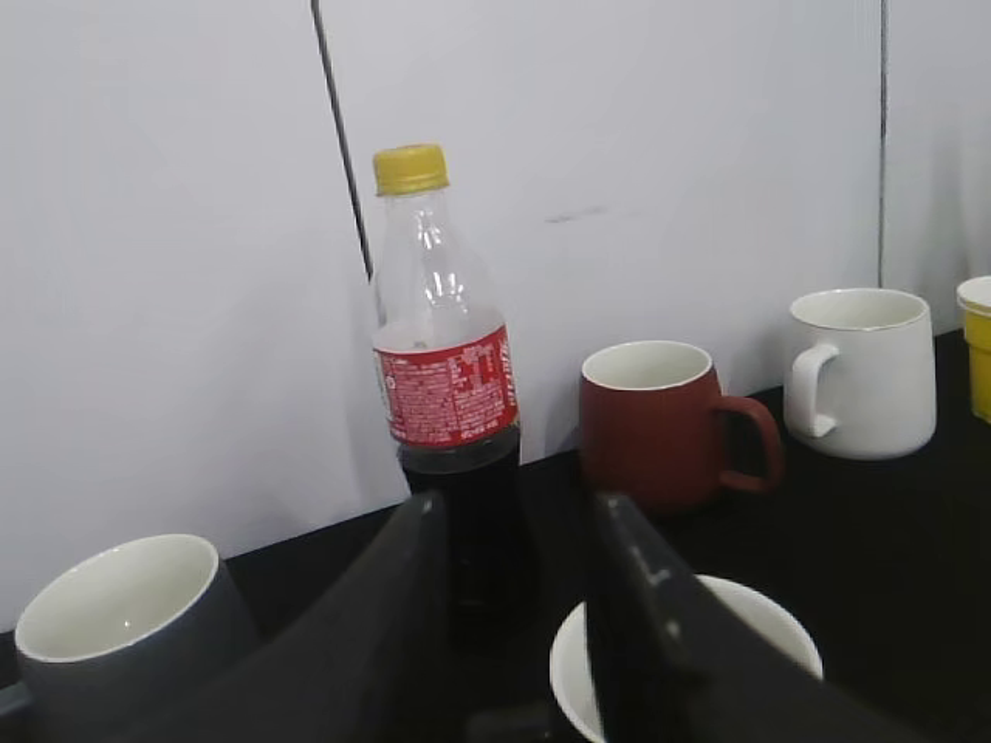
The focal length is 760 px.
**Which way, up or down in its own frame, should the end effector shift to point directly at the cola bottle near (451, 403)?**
Down

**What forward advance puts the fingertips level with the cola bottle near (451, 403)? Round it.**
0.19 m

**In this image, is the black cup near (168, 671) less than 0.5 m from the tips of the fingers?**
Yes

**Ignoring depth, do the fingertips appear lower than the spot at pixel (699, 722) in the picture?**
No

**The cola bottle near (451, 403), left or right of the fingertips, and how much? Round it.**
Left 0.02 m

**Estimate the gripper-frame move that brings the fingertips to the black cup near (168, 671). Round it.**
Left 0.12 m, then down 0.14 m, then forward 0.12 m

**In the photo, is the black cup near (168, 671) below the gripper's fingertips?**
Yes

